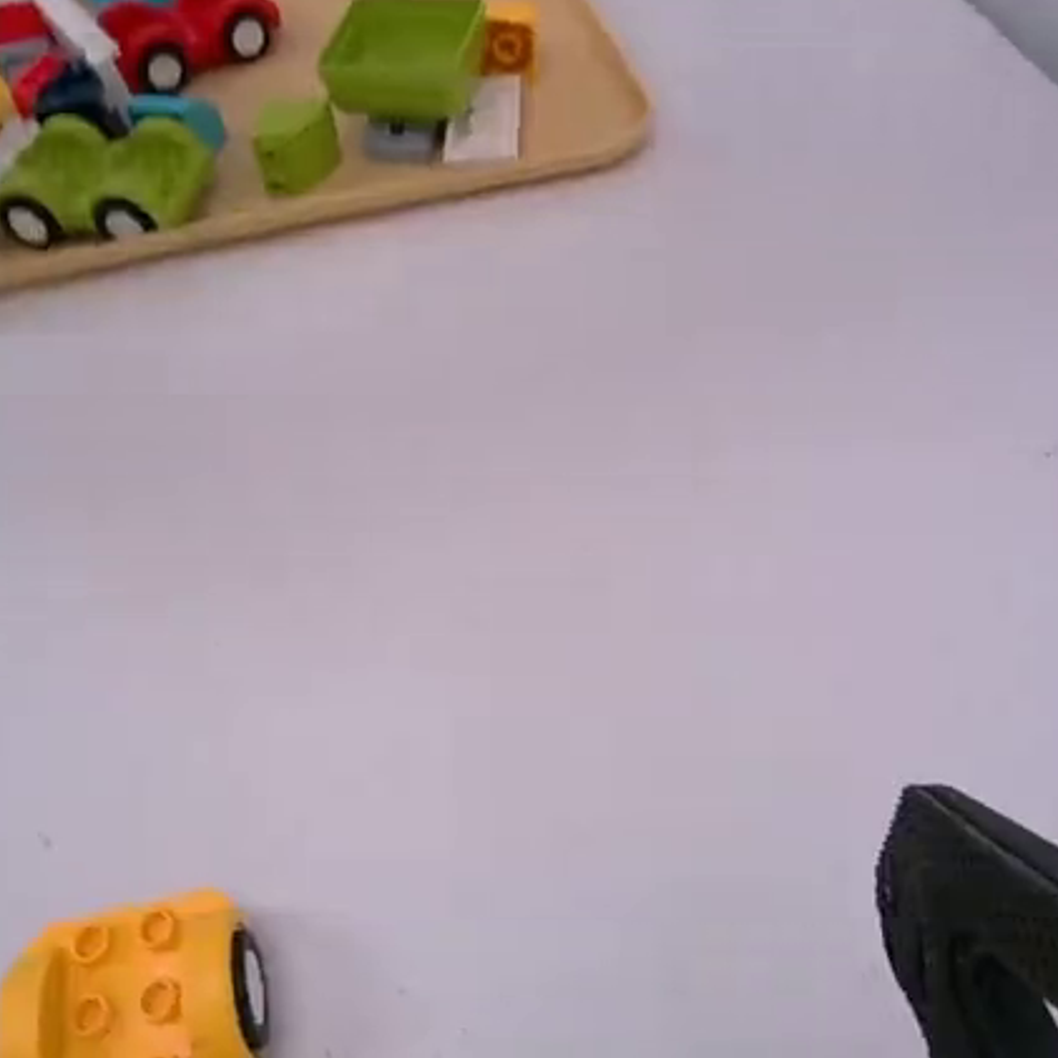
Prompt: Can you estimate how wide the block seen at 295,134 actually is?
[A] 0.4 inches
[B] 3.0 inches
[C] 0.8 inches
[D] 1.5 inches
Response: D

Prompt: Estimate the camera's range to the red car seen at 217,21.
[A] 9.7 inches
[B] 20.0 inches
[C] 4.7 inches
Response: B

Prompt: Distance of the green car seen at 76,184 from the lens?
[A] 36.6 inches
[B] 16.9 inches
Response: B

